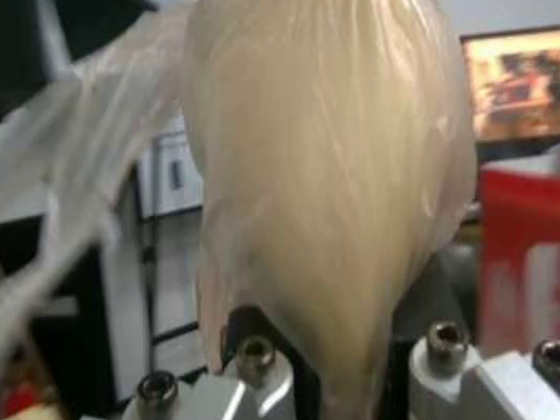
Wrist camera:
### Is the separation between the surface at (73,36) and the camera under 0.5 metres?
no

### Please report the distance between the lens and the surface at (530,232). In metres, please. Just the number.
0.407

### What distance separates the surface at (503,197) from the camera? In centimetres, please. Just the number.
42.9

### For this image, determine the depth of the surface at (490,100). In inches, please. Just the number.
60.8

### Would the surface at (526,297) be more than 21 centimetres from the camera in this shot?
yes

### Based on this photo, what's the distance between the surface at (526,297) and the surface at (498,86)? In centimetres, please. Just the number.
125.7

